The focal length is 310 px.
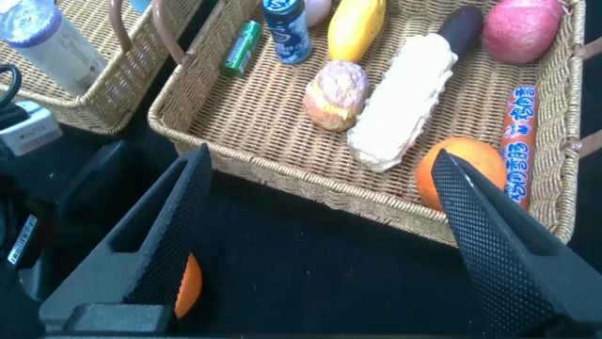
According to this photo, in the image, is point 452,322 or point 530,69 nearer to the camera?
point 452,322

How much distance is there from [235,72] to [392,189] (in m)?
0.247

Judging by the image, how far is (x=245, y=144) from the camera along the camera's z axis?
0.371 metres

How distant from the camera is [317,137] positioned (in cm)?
36.5

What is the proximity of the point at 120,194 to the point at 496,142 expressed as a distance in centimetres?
42.8

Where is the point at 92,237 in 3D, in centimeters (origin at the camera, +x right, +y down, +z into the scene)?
(-21.8, 6.8, 32.0)

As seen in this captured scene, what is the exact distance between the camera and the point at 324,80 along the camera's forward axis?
1.070 ft

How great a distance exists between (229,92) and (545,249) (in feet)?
1.252

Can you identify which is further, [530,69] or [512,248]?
[530,69]

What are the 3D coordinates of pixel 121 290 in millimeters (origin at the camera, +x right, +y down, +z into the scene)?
(-43, 28, 73)

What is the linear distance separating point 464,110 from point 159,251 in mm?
376

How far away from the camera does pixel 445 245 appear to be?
305 mm

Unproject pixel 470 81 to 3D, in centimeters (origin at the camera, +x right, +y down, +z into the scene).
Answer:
(21.3, -11.3, 37.6)

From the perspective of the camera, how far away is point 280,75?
1.338 feet

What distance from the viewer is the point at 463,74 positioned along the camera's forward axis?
0.381 m

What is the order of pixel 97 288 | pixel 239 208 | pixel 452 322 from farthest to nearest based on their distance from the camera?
pixel 239 208 → pixel 452 322 → pixel 97 288

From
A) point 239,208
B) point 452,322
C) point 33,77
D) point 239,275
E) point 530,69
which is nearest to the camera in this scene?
point 452,322

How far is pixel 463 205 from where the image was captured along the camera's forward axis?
10.3cm

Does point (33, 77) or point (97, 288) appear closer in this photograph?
point (97, 288)

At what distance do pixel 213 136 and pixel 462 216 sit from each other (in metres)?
0.326

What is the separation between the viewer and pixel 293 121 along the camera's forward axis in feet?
1.243

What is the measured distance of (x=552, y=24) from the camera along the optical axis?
32.9 centimetres

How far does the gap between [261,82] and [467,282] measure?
32.8cm
